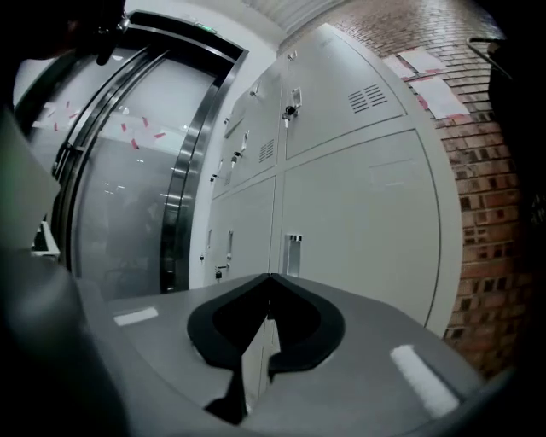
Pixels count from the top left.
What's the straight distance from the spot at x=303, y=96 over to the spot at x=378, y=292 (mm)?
about 470 millimetres
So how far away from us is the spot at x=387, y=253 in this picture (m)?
about 0.128 metres
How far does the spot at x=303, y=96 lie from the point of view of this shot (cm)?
about 28.5 centimetres
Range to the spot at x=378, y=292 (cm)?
about 12.6 centimetres
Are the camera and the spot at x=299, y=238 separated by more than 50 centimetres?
no
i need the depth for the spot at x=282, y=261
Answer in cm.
about 25.8 centimetres
